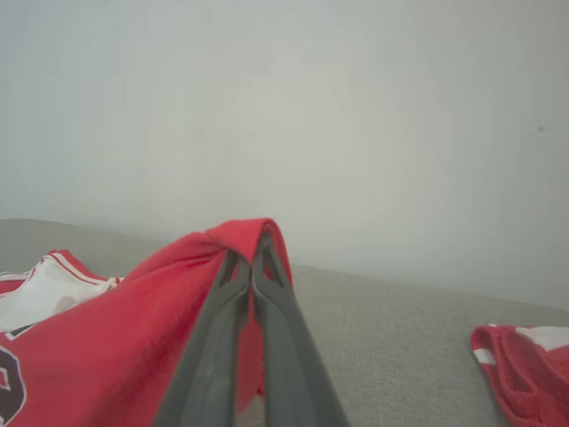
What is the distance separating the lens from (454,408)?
230 mm

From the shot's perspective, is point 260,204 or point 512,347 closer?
point 512,347

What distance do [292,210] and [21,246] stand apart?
476 mm

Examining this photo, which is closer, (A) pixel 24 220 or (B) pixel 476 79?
(B) pixel 476 79

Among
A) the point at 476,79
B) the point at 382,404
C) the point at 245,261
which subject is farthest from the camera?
the point at 476,79

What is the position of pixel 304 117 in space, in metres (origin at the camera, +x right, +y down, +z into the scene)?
(0.032, -0.158, 0.493)

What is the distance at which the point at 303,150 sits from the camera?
511mm

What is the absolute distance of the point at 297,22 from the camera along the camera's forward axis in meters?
0.452

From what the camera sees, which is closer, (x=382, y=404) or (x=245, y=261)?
(x=245, y=261)

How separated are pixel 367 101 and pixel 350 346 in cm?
35.9

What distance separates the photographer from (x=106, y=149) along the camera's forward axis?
1.963 ft

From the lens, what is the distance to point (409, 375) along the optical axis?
10.14 inches

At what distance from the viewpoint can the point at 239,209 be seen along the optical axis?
0.576 metres

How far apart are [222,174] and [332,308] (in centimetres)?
33.9

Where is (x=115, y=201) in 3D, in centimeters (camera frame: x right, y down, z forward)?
(-39.0, -3.0, 64.0)

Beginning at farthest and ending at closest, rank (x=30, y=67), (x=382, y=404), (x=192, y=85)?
(x=30, y=67), (x=192, y=85), (x=382, y=404)

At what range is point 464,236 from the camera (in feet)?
1.638

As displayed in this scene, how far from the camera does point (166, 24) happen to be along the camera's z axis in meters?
0.493

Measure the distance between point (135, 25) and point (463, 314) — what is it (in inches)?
26.52

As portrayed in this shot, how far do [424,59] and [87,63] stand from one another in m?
0.597

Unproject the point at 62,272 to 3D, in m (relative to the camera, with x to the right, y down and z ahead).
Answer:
(-0.278, 0.073, 0.334)

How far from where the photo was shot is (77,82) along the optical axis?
0.565 meters

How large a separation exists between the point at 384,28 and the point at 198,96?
1.015ft
